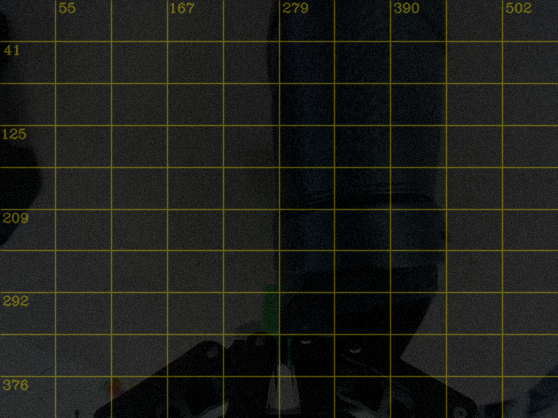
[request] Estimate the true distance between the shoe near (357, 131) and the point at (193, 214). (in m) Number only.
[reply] 0.152
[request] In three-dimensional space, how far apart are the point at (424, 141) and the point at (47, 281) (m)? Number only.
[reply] 0.412
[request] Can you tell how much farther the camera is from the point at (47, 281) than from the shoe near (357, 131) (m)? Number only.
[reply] 0.203
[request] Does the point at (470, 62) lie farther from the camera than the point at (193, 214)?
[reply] no
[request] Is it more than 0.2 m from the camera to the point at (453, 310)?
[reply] yes
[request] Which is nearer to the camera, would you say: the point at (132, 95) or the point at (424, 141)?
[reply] point at (424, 141)
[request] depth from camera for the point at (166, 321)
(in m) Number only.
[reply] 0.311
